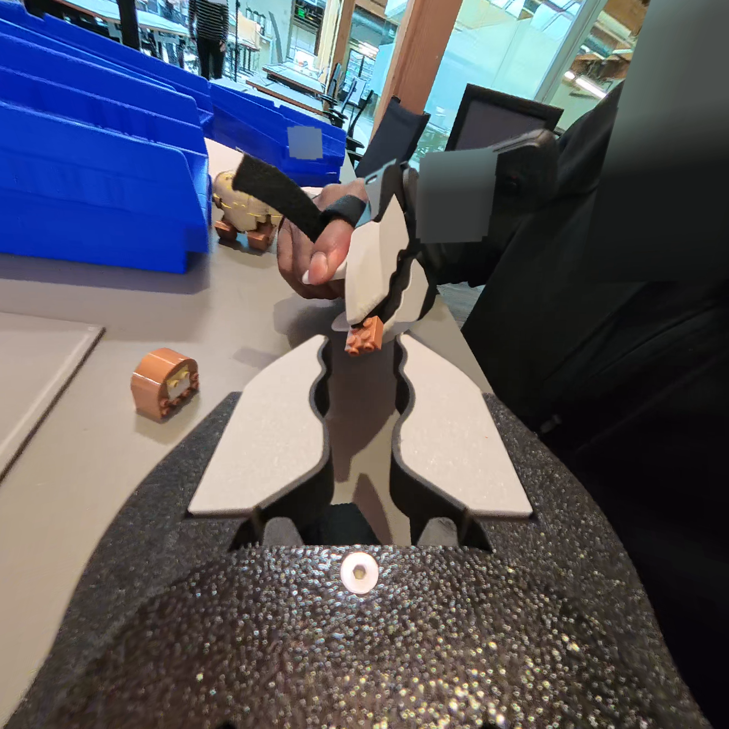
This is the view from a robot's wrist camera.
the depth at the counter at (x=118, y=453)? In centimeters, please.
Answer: 15.6 cm
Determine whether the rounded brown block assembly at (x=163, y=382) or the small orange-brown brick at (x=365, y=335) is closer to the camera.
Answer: the small orange-brown brick
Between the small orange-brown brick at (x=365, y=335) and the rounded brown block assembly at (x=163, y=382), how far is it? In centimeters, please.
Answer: 11.3 cm
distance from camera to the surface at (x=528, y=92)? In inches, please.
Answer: 136.4 in
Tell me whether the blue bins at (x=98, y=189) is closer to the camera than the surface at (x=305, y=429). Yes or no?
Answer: no
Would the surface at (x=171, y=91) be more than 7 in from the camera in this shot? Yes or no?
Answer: yes
